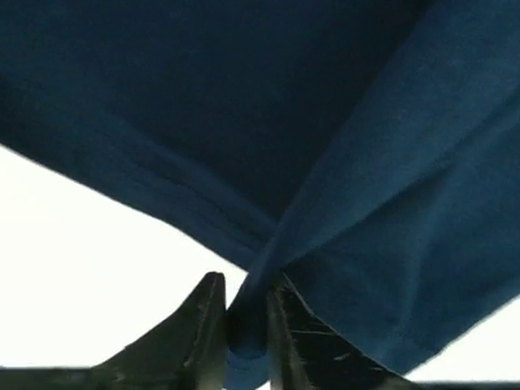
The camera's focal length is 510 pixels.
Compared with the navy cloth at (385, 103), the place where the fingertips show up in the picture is lower.
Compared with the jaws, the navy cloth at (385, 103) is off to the right.
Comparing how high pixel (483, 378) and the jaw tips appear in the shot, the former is lower.
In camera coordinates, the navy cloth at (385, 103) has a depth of 127 millimetres.
